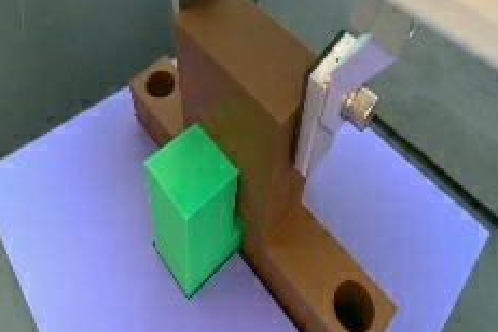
Question: teleop here, will the green block at pixel (192, 184) fit between the pads at 0.92 inches open?
Options: No | Yes
Answer: No

